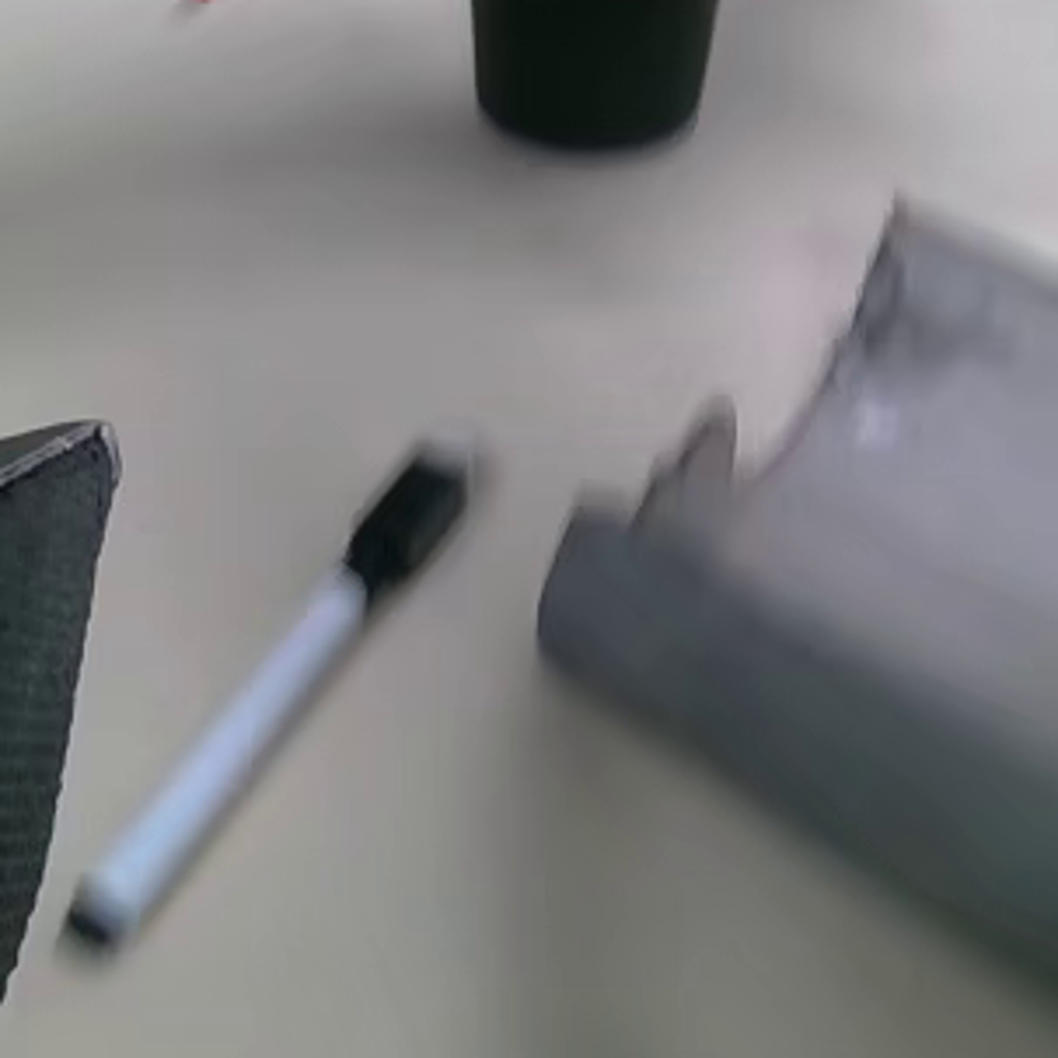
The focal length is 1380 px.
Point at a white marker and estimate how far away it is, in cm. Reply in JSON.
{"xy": [424, 501], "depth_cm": 23.5}
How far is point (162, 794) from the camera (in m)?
0.199
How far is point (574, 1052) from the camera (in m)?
0.172
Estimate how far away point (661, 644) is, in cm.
20.3
